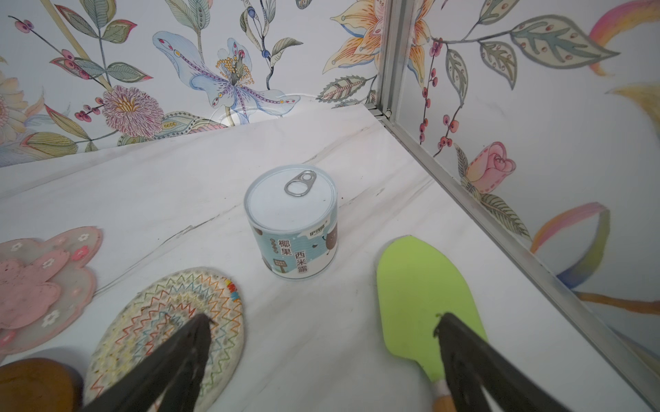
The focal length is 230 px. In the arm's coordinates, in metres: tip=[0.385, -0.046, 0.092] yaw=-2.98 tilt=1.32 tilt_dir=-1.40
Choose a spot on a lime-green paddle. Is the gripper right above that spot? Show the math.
Lime-green paddle: pixel (421, 292)
Going straight down, the gripper lands at: (325, 381)
Error right in the picture ≈ 0.077 m
Error up in the picture ≈ 0.049 m
Picture right, in the arm's axes = (cos(yaw), sin(yaw)) = (cos(-2.98), sin(-2.98)) = (-0.987, -0.161)
Picture up, in the arm's axes = (-sin(yaw), cos(yaw)) = (0.161, -0.987)
Move = error right · picture right + error up · picture up = 0.077 · (-0.987, -0.161) + 0.049 · (0.161, -0.987) = (-0.068, -0.061) m
New position = tip + move = (0.385, -0.046) + (-0.068, -0.061) = (0.317, -0.107) m
Distance to move = √((-0.068)² + (-0.061)²) = 0.091 m
Lined up (within 0.02 m)? 0.091 ≥ 0.02, so no
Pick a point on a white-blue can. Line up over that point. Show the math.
White-blue can: pixel (293, 220)
Going straight down, the gripper lands at: (325, 381)
Error right in the picture ≈ -0.019 m
Error up in the picture ≈ 0.077 m
Picture right, in the arm's axes = (cos(yaw), sin(yaw)) = (cos(-2.98), sin(-2.98)) = (-0.987, -0.161)
Picture up, in the arm's axes = (-sin(yaw), cos(yaw)) = (0.161, -0.987)
Move = error right · picture right + error up · picture up = -0.019 · (-0.987, -0.161) + 0.077 · (0.161, -0.987) = (0.031, -0.073) m
New position = tip + move = (0.385, -0.046) + (0.031, -0.073) = (0.416, -0.119) m
Distance to move = √(0.031² + (-0.073)²) = 0.079 m
Lined up before moving (within 0.02 m)? 0.079 ≥ 0.02, so no
